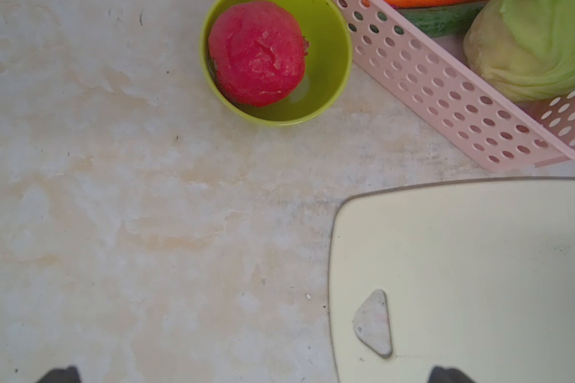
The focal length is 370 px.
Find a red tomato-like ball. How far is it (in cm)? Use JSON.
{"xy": [257, 46], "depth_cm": 24.6}
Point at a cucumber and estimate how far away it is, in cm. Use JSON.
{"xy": [442, 21], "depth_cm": 30.9}
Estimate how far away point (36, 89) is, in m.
0.301
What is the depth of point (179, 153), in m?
0.298
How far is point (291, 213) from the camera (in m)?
0.294
